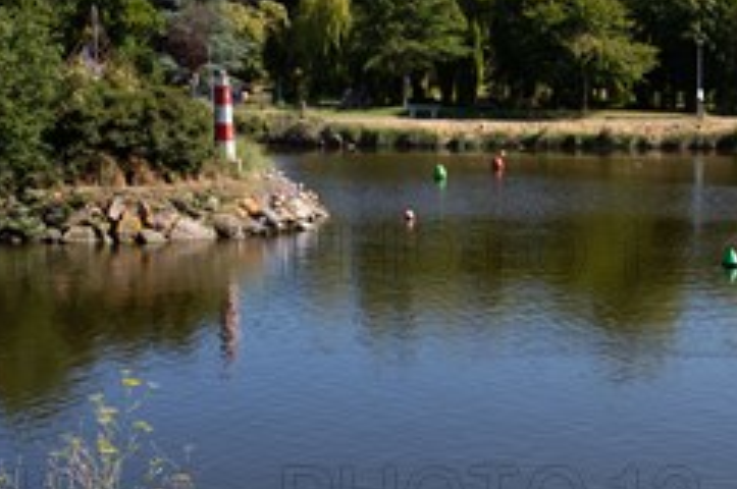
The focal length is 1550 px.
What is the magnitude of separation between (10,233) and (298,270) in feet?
24.4

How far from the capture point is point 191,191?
128ft

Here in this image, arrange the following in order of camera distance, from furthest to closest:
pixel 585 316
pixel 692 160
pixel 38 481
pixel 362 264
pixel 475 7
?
pixel 475 7 > pixel 692 160 > pixel 362 264 > pixel 585 316 > pixel 38 481

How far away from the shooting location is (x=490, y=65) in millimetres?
80431

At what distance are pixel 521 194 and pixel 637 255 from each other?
43.6 ft

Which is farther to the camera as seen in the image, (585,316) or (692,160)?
(692,160)

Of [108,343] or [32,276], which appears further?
[32,276]

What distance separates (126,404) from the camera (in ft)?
70.3

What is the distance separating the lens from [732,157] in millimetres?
62989

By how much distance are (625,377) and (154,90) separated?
20.4m

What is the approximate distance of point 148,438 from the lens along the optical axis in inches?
758

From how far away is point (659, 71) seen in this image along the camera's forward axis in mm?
76627

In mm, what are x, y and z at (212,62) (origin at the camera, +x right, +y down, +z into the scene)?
(-7366, -8705, 76916)

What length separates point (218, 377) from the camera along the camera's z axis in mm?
23173

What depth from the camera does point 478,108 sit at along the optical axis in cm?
7662

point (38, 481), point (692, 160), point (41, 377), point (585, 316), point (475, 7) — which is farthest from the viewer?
point (475, 7)

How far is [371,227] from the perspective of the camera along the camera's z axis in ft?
131

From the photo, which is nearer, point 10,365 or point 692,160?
point 10,365

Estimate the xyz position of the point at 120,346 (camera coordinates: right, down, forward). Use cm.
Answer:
(-388, 164, 2521)

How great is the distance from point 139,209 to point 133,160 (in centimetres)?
187

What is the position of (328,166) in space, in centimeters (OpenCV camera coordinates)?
(-140, -283, 5765)

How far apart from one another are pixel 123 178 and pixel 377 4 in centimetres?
4006

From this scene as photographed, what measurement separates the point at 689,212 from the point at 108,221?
52.7ft
